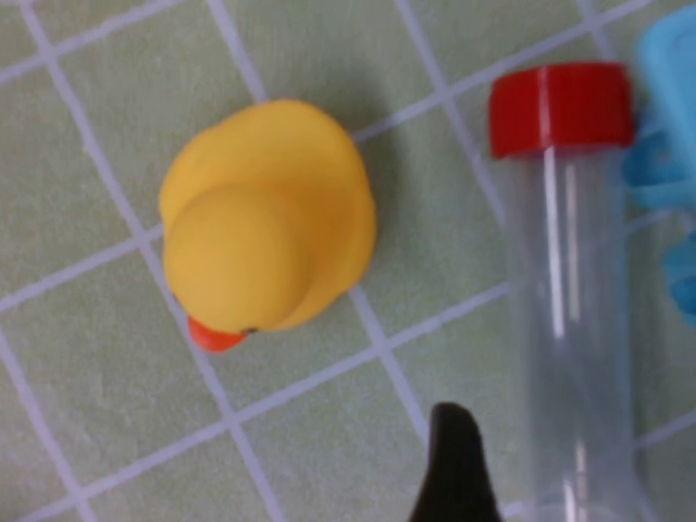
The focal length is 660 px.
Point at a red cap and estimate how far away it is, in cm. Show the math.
Position in the image: (560, 106)
Endpoints: (558, 63), (563, 154)
Span in the image = √((563 − 558)² + (154 − 63)²) = 91 px
Real span ≈ 1.9 cm
Depth = focal length × real span / span in the image = 660 × 1.9 / 91 = 13.8 cm
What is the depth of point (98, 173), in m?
0.15
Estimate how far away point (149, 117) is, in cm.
15.5
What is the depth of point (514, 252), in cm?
15.6
